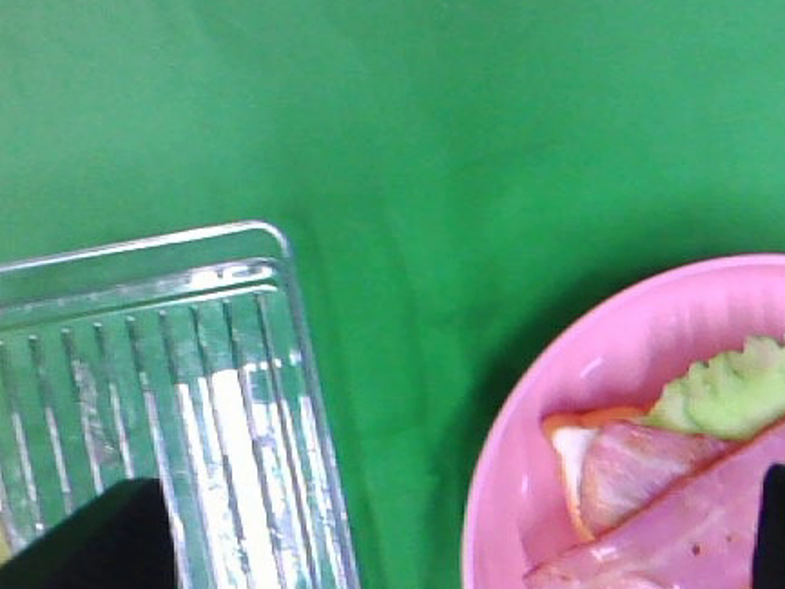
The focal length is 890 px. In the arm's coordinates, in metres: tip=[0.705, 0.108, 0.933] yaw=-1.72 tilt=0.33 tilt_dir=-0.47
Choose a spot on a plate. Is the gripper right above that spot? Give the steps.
Plate: at (691, 312)
Where the gripper would land: (389, 355)
Error right in the picture ≈ 0.107 m
Error up in the picture ≈ 0.018 m
Picture right, in the arm's axes = (cos(yaw), sin(yaw)) = (cos(-1.72), sin(-1.72)) = (-0.149, -0.989)
Picture up, in the arm's axes = (-sin(yaw), cos(yaw)) = (0.989, -0.149)
Move = error right · picture right + error up · picture up = 0.107 · (-0.149, -0.989) + 0.018 · (0.989, -0.149) = (0.002, -0.109) m
New position = tip + move = (0.705, 0.108) + (0.002, -0.109) = (0.707, -0.001) m
Length of the move = √(0.002² + (-0.109)²) = 0.109 m
Lined up (within 0.02 m)? 0.109 ≥ 0.02, so no
